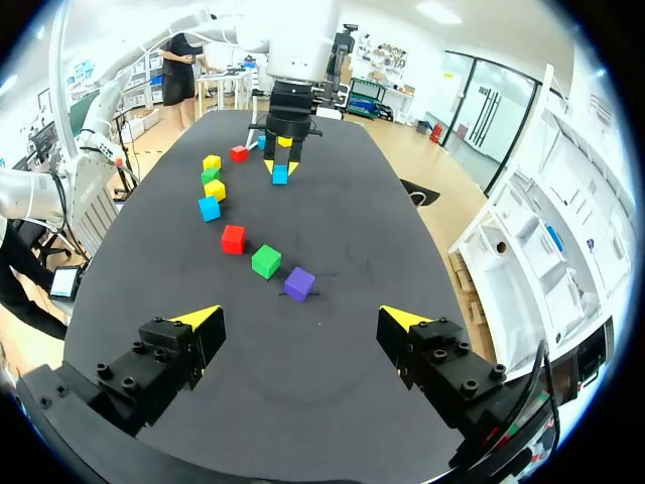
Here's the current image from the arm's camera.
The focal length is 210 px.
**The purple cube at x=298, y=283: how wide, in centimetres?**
The purple cube at x=298, y=283: about 3.3 cm.

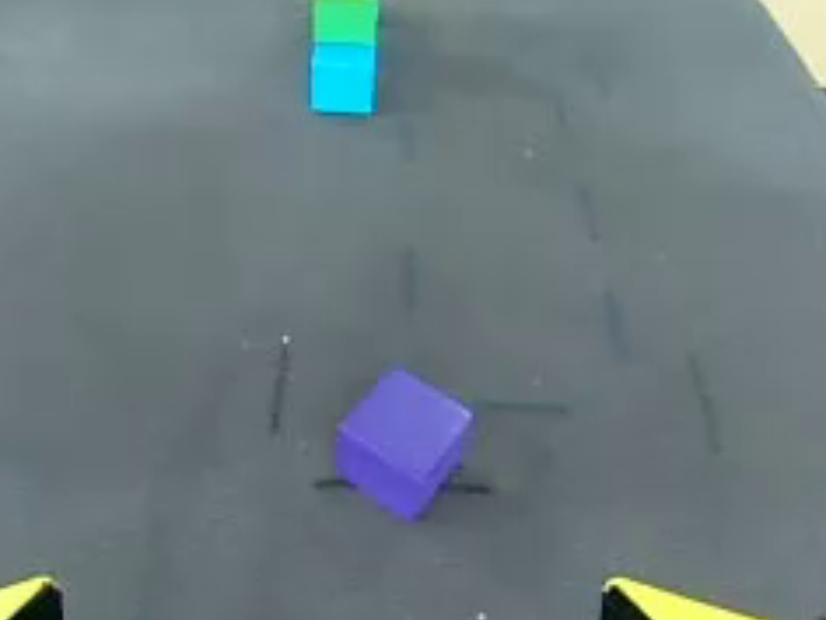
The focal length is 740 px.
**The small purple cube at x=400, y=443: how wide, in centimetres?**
The small purple cube at x=400, y=443: about 3.4 cm.

